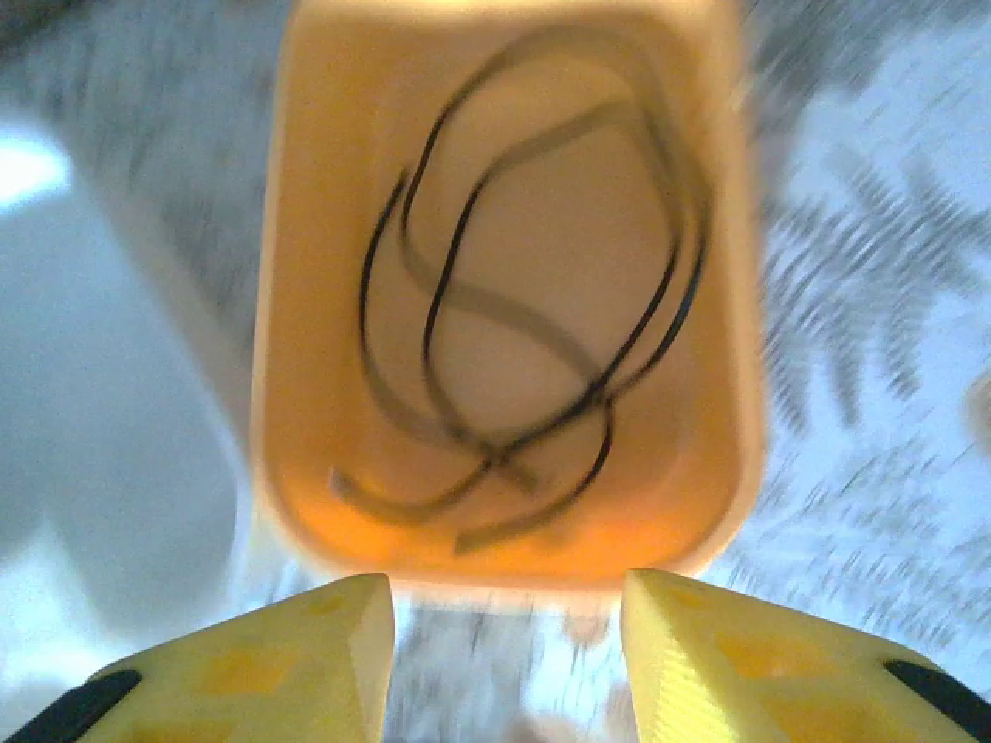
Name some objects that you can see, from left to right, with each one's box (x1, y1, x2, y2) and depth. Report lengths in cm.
- orange plastic container: [252, 0, 763, 594]; 25.3 cm
- black cable: [342, 26, 709, 553]; 24.5 cm

